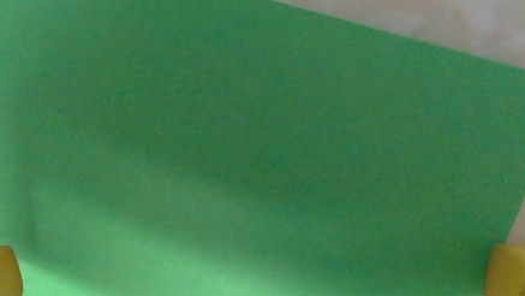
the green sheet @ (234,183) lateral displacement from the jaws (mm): left: 4
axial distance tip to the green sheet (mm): 10
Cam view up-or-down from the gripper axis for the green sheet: up
